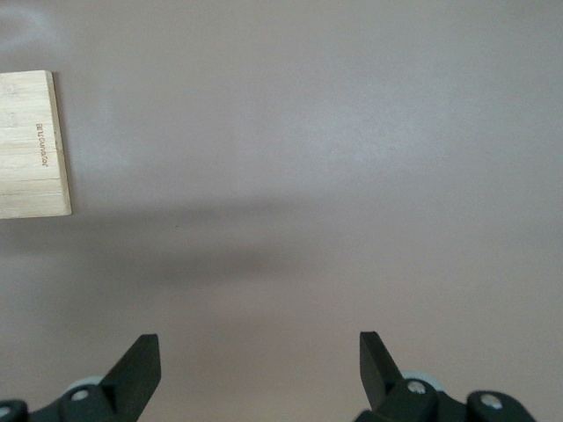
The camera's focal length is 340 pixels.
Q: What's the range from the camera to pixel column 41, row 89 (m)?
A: Depth: 0.545 metres.
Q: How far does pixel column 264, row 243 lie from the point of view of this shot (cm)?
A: About 57.4 centimetres from the camera.
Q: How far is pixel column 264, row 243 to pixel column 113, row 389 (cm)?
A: The distance is about 46.2 centimetres.
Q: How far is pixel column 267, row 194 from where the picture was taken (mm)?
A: Roughly 561 millimetres.
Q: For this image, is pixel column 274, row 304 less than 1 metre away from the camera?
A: Yep
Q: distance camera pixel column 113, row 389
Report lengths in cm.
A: Maybe 11.3 centimetres.
